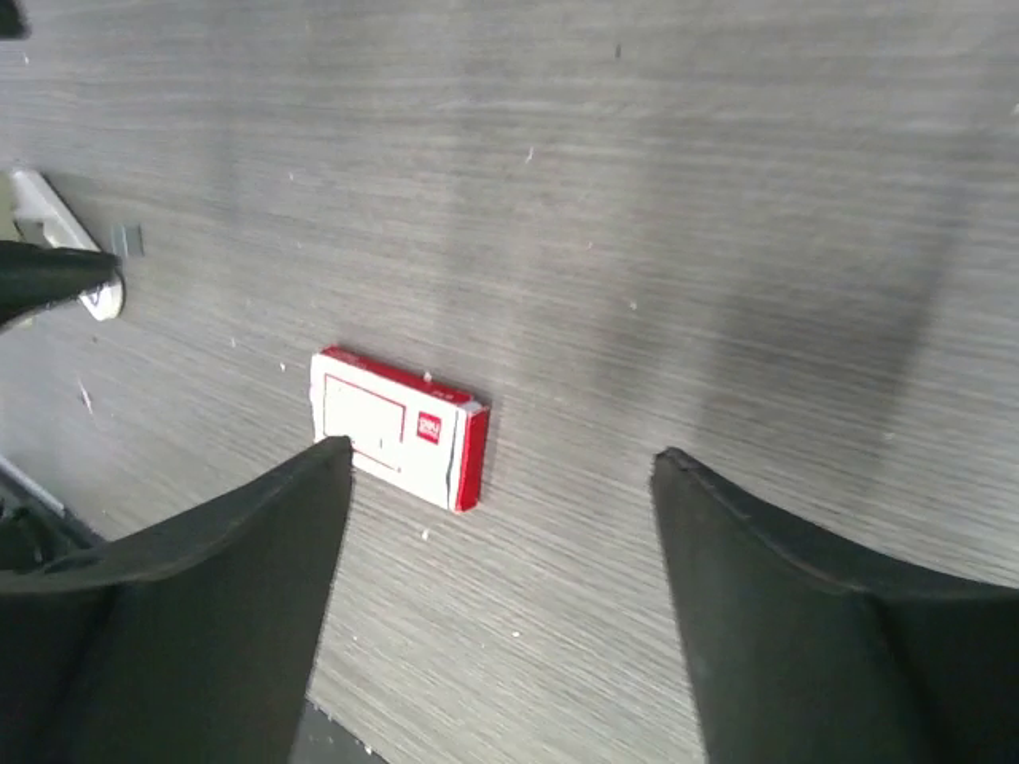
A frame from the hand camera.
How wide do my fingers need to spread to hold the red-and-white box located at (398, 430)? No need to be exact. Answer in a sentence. The physical width of the red-and-white box located at (398, 430) comes out to 4 centimeters.
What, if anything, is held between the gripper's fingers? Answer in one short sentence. The gripper isn't holding anything.
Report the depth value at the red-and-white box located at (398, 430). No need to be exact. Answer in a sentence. The range from the camera to the red-and-white box located at (398, 430) is 22 centimeters.
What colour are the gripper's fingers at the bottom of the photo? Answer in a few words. Black or very dark grey
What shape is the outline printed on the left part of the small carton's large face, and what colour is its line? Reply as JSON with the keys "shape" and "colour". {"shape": "rectangle", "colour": "red"}
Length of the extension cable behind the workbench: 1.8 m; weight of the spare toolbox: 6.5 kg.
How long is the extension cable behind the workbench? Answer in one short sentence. The extension cable is 1.8 m long.
